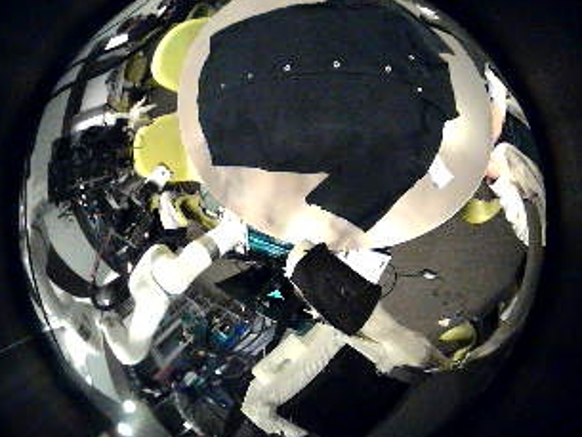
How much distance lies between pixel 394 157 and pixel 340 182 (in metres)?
0.10

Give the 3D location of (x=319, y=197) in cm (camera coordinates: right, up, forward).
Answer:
(5.7, 4.2, 28.2)

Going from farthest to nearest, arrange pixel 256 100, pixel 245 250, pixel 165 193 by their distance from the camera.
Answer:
pixel 165 193, pixel 245 250, pixel 256 100

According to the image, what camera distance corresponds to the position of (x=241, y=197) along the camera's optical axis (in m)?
0.38

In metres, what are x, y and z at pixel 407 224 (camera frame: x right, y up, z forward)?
(0.230, -0.011, 0.238)

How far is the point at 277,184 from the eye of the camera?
322 mm

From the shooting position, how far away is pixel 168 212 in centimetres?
126.1

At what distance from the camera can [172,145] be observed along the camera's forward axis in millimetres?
712

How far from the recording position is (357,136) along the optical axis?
0.21m

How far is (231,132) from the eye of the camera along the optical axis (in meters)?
0.30

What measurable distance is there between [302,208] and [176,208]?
1565 mm

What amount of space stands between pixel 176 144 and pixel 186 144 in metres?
0.59

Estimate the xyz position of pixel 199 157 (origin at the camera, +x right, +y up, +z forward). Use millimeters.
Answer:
(-293, 198, 387)

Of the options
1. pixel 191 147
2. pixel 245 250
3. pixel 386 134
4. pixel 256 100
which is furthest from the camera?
pixel 245 250

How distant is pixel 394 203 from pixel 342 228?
0.12 meters

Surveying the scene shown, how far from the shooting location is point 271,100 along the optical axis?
0.757ft

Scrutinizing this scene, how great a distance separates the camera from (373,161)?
217 mm

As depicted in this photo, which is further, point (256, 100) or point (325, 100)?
point (256, 100)

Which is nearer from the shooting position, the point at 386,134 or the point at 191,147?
the point at 386,134

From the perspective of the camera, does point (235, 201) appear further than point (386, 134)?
Yes

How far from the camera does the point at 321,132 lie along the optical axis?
0.23 m

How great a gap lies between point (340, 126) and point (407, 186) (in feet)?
0.50

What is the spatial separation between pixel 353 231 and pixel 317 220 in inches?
3.25
